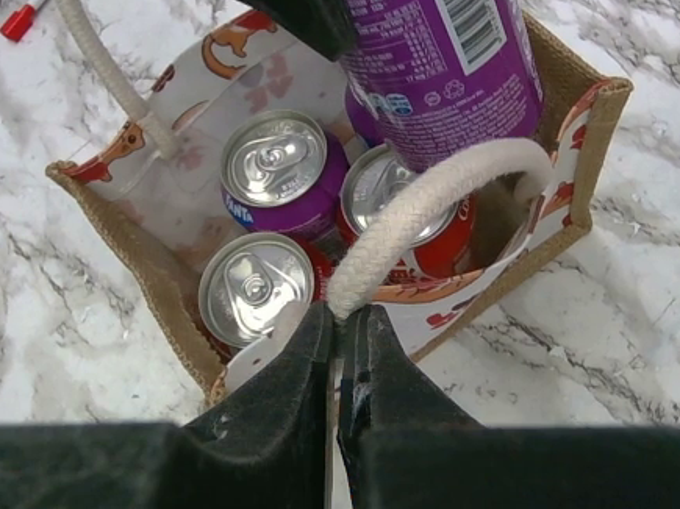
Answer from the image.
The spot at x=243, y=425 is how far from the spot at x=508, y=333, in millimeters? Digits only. 300
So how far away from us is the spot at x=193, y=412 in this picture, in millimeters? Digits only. 384
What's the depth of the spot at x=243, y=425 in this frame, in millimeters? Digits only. 78
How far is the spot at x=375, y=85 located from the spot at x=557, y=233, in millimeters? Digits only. 179
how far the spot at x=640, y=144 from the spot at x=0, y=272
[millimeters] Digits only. 448
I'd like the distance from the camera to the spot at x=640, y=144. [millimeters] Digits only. 378
